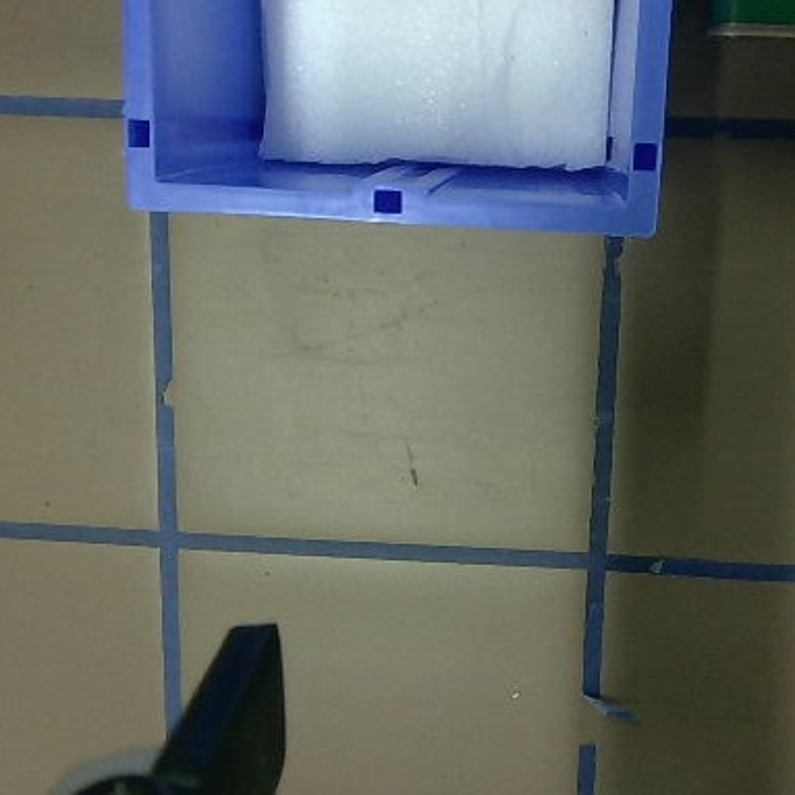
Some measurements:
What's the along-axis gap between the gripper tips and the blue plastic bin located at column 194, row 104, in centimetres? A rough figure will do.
roughly 25 centimetres
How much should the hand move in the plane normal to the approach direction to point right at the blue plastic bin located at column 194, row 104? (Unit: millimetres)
left 137 millimetres, up 110 millimetres
